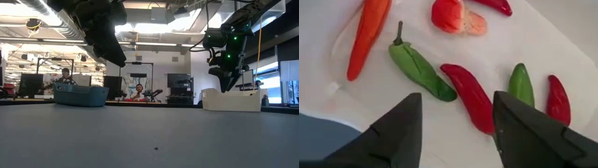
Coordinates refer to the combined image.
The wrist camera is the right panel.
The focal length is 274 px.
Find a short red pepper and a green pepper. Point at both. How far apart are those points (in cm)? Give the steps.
Short red pepper: pixel (557, 99), depth ≈ 19.3 cm
Green pepper: pixel (419, 70), depth ≈ 17.3 cm
Offset in the image plane ≈ 9.9 cm
Depth offset = 19.3 − 17.3 = 2.0 cm
Total distance = √(offset in the image plane² + depth offset²) = √(9.9² + 2.0²) = 10.1 cm
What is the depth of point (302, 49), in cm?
12.1
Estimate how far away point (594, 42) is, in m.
0.20
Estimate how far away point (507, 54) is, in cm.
19.2
